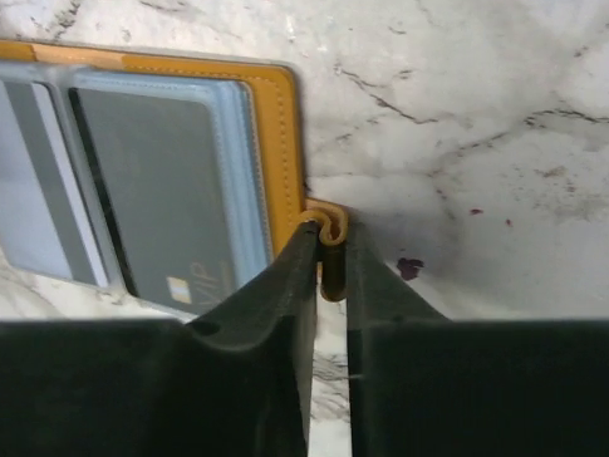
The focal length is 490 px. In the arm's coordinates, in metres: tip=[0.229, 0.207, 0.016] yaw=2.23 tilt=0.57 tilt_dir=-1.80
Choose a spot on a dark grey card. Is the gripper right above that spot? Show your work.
Dark grey card: pixel (150, 147)
Going straight down, the gripper lands at: (344, 226)
Gap right in the image ≈ -0.061 m
Gap up in the image ≈ 0.022 m
Image right, in the arm's axes = (cos(yaw), sin(yaw)) = (cos(2.23), sin(2.23)) = (-0.612, 0.790)
Image up, in the arm's axes = (-sin(yaw), cos(yaw)) = (-0.790, -0.612)
Move = gap right × image right + gap up × image up = -0.061 × (-0.612, 0.790) + 0.022 × (-0.790, -0.612) = (0.020, -0.062) m
Goal = tip + move = (0.229, 0.207) + (0.020, -0.062) = (0.249, 0.145) m
Distance to move = √(0.020² + (-0.062)²) = 0.065 m
Lined up (within 0.02 m)? 0.065 ≥ 0.02, so no
